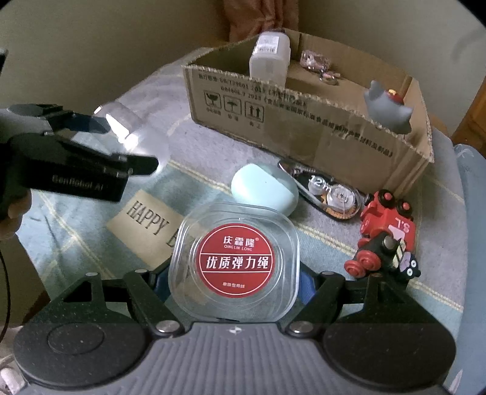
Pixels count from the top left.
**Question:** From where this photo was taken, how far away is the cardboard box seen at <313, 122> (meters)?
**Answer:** 0.172 m.

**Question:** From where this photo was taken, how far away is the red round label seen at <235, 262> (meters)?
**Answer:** 0.113 m.

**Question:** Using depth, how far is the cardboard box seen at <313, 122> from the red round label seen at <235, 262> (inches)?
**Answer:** Looks like 5.2 in.

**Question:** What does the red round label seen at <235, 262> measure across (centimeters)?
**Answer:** It's about 4.0 cm across.

